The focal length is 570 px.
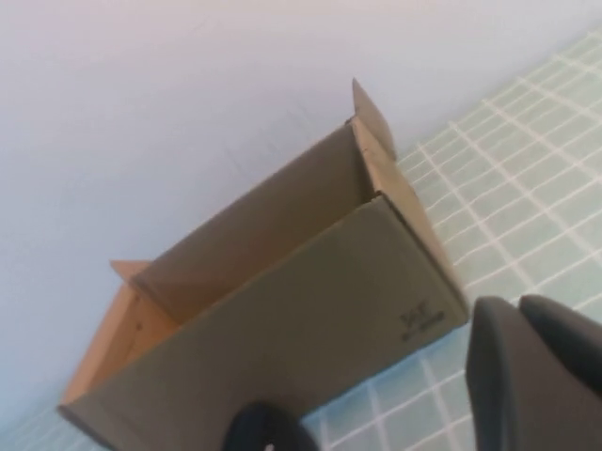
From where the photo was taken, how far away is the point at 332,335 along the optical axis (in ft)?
1.410

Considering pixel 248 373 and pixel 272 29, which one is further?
pixel 272 29

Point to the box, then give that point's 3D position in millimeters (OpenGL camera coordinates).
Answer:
(282, 318), at (-11, -60, -415)

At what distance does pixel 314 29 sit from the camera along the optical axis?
2.245 feet

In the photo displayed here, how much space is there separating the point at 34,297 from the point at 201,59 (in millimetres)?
404

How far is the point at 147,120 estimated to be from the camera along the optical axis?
0.710 m

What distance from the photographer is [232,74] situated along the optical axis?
69.5cm

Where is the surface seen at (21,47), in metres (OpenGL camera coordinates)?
(-0.322, 0.222, -0.669)

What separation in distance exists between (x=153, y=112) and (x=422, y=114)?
33.9cm

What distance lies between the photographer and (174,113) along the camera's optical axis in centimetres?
70.8

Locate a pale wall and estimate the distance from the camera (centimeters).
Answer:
(189,93), 70.0 centimeters

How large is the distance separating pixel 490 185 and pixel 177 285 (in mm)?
346

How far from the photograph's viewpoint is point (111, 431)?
45.3 cm

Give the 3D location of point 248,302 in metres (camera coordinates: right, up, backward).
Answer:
(-0.035, -0.046, -0.406)

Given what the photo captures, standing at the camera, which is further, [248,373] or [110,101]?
[110,101]

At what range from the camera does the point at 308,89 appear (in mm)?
712

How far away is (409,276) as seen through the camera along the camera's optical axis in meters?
0.405

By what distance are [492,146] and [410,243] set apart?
0.992 feet

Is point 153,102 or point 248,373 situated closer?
point 248,373
